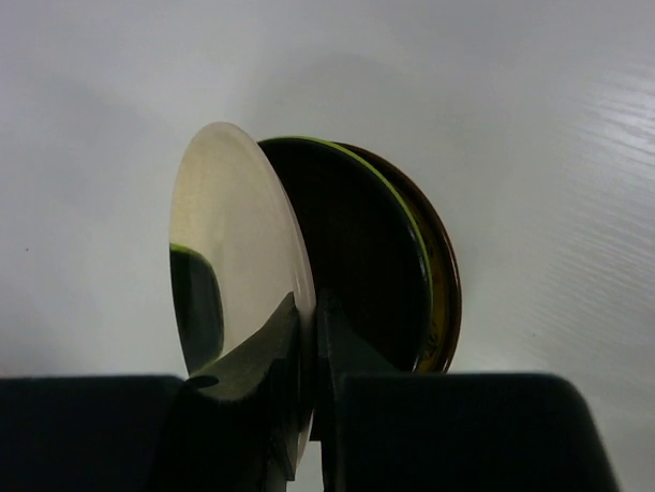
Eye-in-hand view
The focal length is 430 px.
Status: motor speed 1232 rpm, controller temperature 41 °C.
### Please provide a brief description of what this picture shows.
A dark gripper grasps a cream-coloured plate above a dark dish with a green rim and another dish with a brown rim, all over a white surface.

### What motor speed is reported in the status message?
The reported motor speed is 1232 rpm.

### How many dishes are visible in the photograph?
Three dishes

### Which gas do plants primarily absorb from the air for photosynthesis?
Carbon dioxide

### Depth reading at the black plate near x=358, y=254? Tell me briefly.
I'd estimate 17.8cm.

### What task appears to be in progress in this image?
Picking up or stacking plates

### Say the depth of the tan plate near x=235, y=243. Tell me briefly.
19.1cm from the camera.

